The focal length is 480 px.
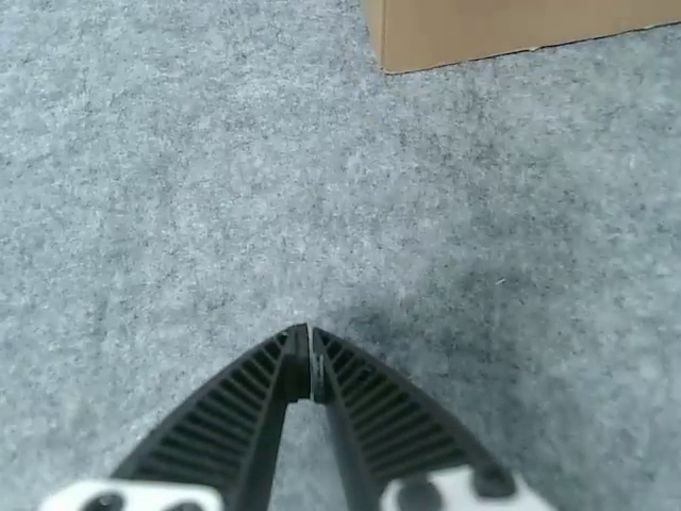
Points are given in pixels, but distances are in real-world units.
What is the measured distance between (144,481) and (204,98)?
0.172 meters

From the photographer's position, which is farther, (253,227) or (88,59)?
(88,59)

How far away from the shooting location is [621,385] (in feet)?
0.519

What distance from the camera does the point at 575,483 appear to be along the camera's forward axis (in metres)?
0.148

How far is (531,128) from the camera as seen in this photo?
0.644 feet

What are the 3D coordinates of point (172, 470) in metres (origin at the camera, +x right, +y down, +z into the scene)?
(-0.028, 0.036, 0.081)

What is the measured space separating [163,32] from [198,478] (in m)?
0.212

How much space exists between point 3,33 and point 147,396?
0.197 m

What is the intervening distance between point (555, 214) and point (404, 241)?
5.8cm

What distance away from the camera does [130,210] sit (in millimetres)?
191

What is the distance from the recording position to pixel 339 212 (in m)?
0.187

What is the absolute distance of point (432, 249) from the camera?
0.588ft

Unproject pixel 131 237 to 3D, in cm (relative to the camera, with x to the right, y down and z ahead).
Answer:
(-8.0, -0.7, 18.7)

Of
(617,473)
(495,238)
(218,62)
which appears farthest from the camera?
(218,62)

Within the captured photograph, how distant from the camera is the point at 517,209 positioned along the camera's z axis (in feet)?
0.601

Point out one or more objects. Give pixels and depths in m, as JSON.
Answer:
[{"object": "tabletop", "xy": [213, 192], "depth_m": 0.193}]

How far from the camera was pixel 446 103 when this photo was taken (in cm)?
20.3

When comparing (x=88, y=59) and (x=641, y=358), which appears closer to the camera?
(x=641, y=358)
